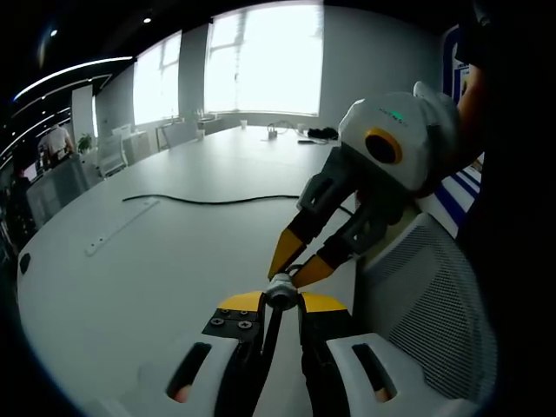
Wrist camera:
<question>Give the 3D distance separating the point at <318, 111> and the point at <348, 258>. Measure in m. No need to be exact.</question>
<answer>Estimated: 2.45 m.</answer>
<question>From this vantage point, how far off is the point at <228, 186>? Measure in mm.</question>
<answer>588 mm from the camera.</answer>
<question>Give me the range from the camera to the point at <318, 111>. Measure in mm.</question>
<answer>It's about 2147 mm away.</answer>
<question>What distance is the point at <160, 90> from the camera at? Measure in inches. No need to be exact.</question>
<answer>105 in, roughly.</answer>
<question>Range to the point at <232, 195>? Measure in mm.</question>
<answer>I'd estimate 534 mm.</answer>
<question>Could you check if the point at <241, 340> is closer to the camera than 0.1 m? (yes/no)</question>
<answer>Yes</answer>
